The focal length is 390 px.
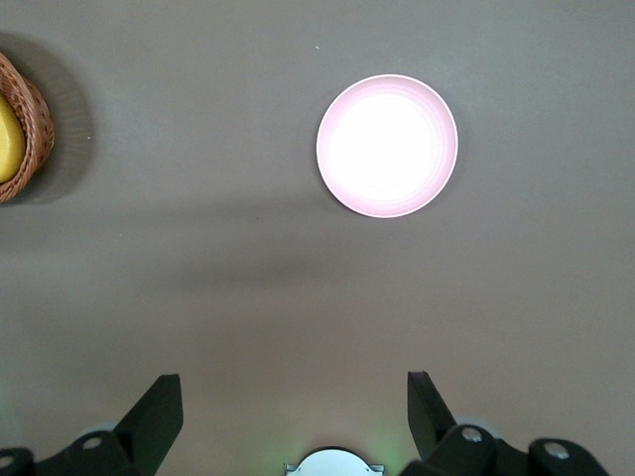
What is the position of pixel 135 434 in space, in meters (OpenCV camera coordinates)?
(-0.055, 0.058, 0.114)

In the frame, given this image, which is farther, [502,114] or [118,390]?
[118,390]

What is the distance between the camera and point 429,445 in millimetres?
119

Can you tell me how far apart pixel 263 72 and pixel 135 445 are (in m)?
0.53

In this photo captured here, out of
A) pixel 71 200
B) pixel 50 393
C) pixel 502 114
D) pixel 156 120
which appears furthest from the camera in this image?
pixel 50 393

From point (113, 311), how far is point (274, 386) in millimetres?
308

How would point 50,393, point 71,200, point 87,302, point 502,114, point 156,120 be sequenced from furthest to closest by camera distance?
point 50,393
point 87,302
point 71,200
point 156,120
point 502,114

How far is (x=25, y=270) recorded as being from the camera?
654mm

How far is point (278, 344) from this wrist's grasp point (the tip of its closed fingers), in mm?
506

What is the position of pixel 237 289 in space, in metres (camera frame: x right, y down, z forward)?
(-0.136, 0.082, 0.633)

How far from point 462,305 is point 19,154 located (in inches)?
28.01

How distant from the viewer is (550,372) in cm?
62.8

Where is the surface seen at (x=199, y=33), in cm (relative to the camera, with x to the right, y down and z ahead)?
(-17.1, -29.4, 54.2)

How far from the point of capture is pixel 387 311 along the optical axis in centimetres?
62.3

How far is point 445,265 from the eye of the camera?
59.7 centimetres

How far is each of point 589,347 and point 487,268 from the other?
0.717ft

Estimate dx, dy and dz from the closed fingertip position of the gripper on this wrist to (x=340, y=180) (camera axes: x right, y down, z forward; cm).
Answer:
(4.2, -14.6, 40.4)

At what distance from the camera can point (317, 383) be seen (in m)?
0.67

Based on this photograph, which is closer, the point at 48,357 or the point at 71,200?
the point at 71,200

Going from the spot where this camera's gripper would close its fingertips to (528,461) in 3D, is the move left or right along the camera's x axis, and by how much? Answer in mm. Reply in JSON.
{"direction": "right", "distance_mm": 65}

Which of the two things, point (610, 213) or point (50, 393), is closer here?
point (610, 213)

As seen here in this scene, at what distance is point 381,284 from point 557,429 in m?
0.40

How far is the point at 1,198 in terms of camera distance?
55.6cm

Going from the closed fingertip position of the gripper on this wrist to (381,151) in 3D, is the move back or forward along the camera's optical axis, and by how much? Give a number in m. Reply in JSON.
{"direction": "forward", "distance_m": 0.391}

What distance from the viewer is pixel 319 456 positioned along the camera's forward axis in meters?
0.69

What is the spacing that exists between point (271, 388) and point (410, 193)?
41.0cm

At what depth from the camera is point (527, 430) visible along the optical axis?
65.7cm
